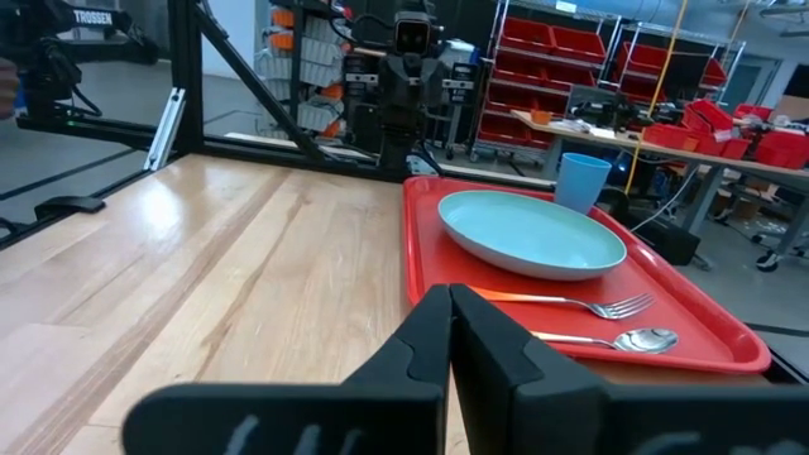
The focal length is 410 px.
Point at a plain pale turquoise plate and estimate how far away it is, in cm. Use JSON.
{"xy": [526, 234], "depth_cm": 58.5}
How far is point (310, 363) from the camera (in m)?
0.303
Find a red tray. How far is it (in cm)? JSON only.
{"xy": [721, 346], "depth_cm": 40.5}
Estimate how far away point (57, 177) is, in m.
2.451
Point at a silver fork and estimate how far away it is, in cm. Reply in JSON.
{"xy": [616, 310], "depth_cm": 43.5}
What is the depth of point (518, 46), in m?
3.769
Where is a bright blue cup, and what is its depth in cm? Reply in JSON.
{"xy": [585, 169], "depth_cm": 63.7}
